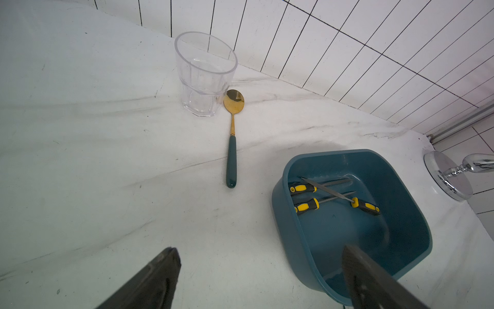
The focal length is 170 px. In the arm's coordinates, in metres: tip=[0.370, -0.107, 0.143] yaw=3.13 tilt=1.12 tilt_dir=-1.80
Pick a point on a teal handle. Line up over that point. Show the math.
Teal handle: at (232, 144)
Spot straight below the gripper: (210, 268)
Gap right in the picture ≈ 0.011 m
Gap up in the picture ≈ 0.157 m
Picture right, in the arm's axes = (cos(yaw), sin(yaw)) = (cos(3.13), sin(3.13)) = (-1.000, 0.012)
Picture up, in the arm's axes = (-sin(yaw), cos(yaw)) = (-0.012, -1.000)
Move = gap right × picture right + gap up × picture up = 0.011 × (-1.000, 0.012) + 0.157 × (-0.012, -1.000) = (-0.013, -0.157) m
New position = tip + move = (0.370, -0.107) + (-0.013, -0.157) = (0.357, -0.264) m
Length of the move = √((-0.013)² + (-0.157)²) = 0.158 m
Lined up already (within 0.02 m)? 0.158 ≥ 0.02, so no
